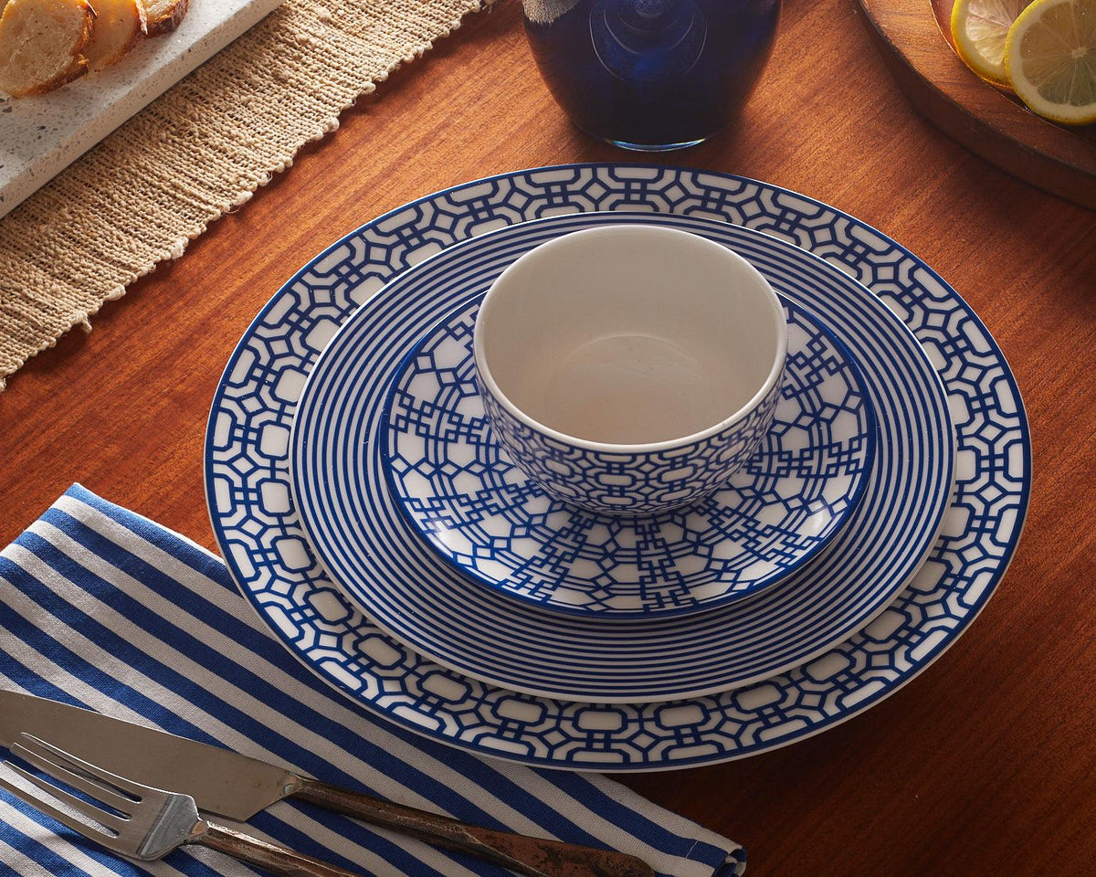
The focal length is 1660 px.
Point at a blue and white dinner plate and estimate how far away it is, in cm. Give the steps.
Pixel: (566, 723)
Edge pixels: (205, 473), (1027, 493)
Size in the image = √((1027 − 205)² + (493 − 473)²) = 822 px
Physical size ≈ 30.5 cm
Distance = focal length × physical size / size in the image = 1660 × 30.5 / 822 = 61.6 cm
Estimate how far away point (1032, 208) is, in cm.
79.7
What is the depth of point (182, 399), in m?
0.757
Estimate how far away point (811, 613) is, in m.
0.587
